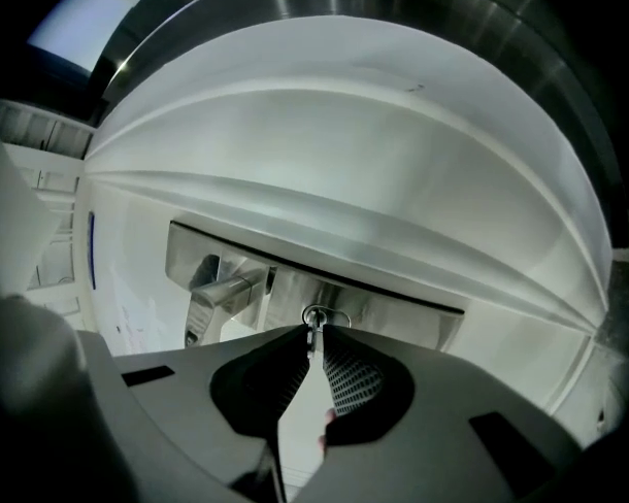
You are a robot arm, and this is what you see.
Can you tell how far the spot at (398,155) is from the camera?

Maybe 73 mm.

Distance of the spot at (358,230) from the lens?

I'd say 93 mm.

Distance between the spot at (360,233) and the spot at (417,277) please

Best guess: 51 mm.

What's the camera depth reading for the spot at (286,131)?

Close to 80 mm.

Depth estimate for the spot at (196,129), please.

It's 90 mm away.

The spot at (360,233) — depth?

That's 93 mm.

